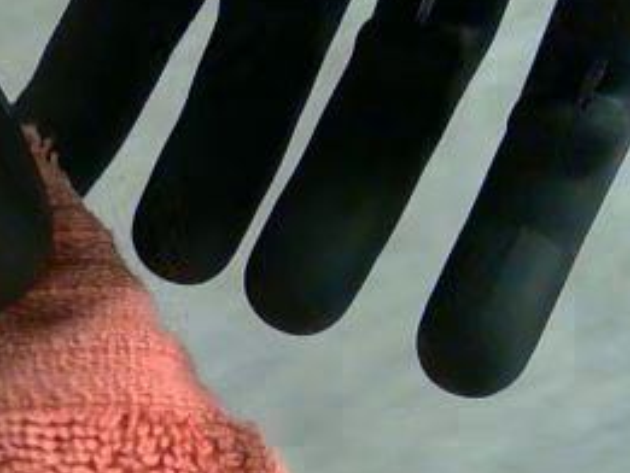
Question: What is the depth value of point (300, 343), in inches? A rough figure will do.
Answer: 26 inches

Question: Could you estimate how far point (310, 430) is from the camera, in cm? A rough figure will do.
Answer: 65 centimeters

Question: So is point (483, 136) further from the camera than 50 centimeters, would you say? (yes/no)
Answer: Yes

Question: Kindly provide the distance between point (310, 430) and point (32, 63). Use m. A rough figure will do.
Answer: 0.31 meters

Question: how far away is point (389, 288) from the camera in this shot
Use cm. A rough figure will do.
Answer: 66 centimeters

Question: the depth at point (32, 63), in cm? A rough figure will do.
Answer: 63 centimeters

